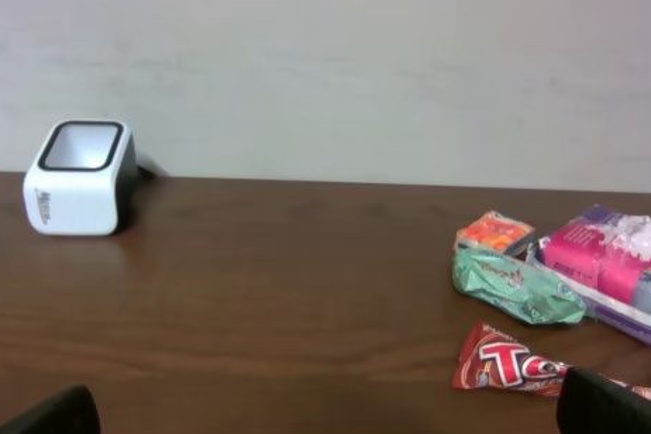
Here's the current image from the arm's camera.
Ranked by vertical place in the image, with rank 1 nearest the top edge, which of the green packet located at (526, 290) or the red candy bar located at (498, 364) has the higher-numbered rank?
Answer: The red candy bar
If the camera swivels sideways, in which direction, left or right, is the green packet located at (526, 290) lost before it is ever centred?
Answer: Left
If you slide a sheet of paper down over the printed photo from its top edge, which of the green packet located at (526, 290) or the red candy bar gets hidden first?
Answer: The green packet
